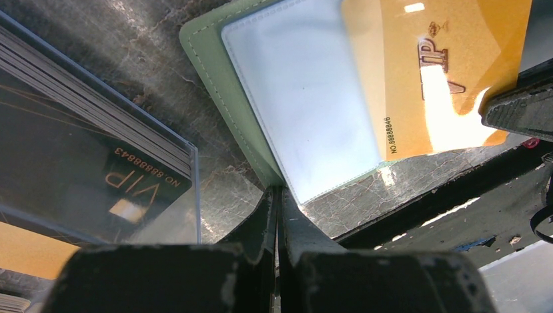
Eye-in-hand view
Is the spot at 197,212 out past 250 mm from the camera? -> no
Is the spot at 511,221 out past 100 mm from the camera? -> yes
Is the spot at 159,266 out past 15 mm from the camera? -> yes
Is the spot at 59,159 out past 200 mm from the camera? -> no
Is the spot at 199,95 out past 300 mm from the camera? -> no
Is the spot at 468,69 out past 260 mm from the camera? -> no
